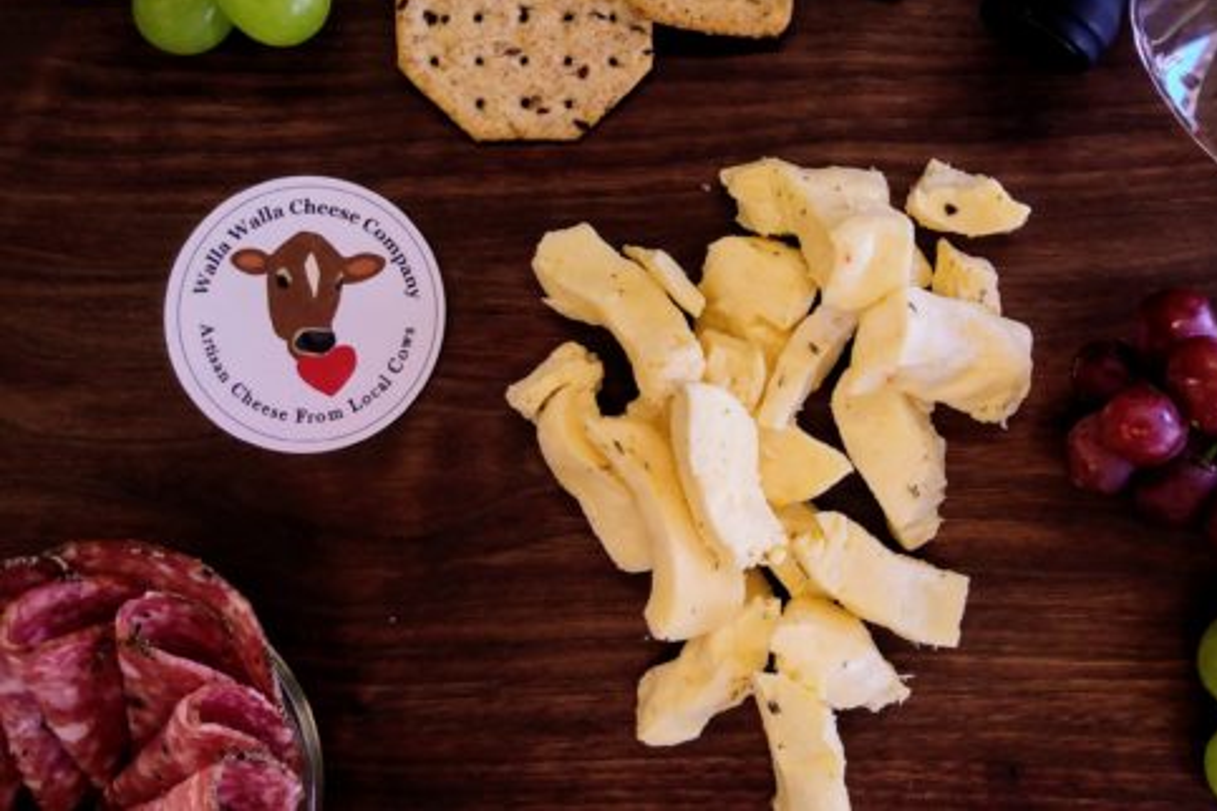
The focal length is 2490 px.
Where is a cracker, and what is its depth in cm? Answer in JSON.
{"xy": [520, 18], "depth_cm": 51.4}
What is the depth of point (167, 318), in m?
0.511
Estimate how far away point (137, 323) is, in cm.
51.1
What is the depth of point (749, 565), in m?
0.490
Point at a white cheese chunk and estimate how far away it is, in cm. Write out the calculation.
Location: (578, 454)
Edge pixels: (545, 361), (633, 572)
Apparent size = √((633 − 545)² + (572 − 361)²) = 229 px
Actual size ≈ 4.6 cm
Depth = focal length × actual size / apparent size = 2490 × 4.6 / 229 = 50.0 cm
